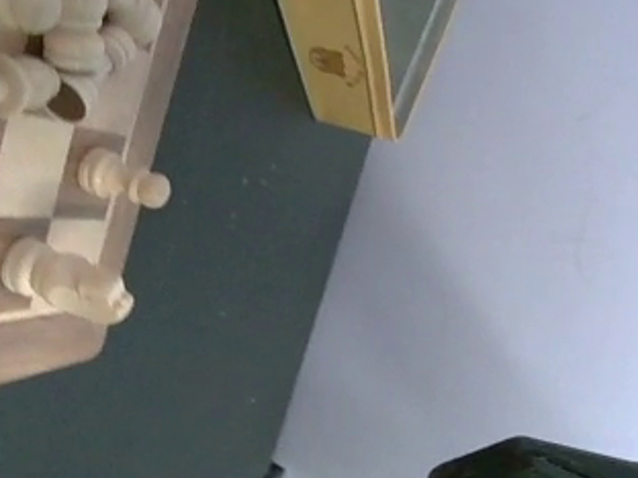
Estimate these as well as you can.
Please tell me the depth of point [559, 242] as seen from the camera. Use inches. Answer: 27.9 in.
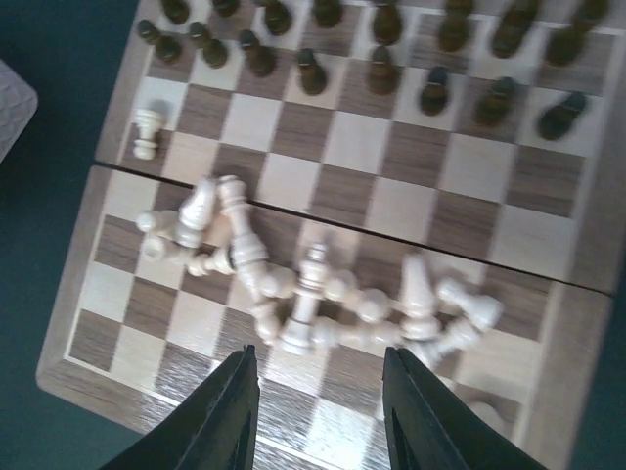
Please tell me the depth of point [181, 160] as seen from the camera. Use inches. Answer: 8.8 in.
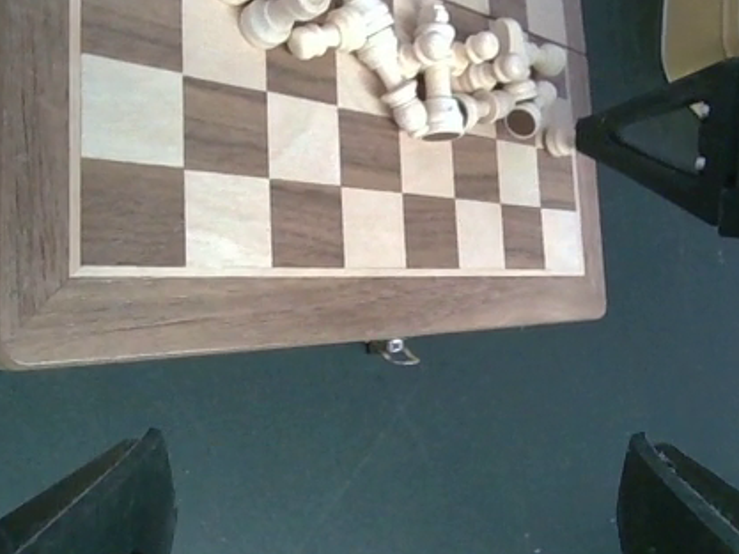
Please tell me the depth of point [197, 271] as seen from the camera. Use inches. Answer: 8.4 in.
